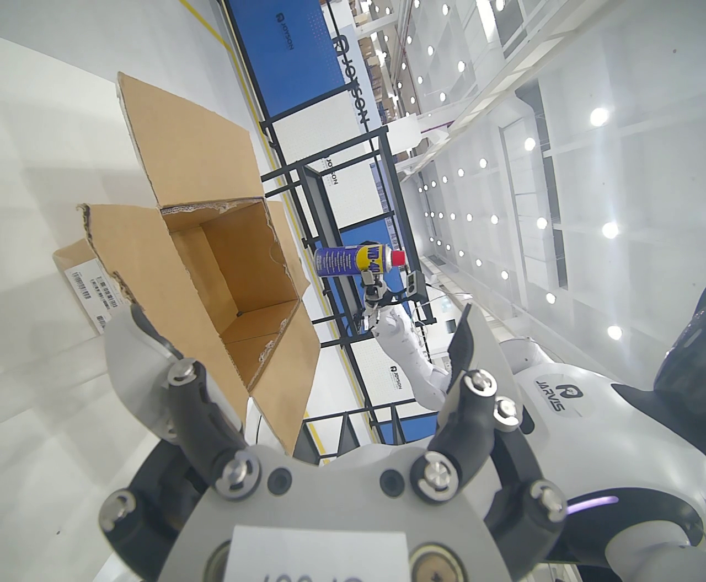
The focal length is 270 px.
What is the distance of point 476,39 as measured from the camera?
12.071 ft

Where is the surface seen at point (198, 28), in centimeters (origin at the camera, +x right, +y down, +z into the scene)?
(-119.5, -230.8, 208.3)

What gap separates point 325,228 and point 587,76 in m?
4.664

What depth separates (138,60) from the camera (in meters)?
1.350

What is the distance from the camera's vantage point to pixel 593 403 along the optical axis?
0.352 meters

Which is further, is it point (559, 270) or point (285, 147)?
point (559, 270)

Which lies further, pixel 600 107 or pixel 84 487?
pixel 600 107

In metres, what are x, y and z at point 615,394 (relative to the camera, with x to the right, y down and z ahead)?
(0.412, 0.146, 0.359)

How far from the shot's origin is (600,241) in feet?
12.060

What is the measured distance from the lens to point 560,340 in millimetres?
4463

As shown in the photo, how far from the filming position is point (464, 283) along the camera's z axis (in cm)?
604.7

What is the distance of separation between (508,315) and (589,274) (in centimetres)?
162.8

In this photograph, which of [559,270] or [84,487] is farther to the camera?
[559,270]

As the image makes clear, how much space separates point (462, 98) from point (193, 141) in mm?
5692

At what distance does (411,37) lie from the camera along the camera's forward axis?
461.1 cm

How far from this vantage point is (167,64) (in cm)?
160.1

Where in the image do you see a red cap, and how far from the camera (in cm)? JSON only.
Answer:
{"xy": [398, 258], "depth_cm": 55.5}

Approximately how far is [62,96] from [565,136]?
5434 mm
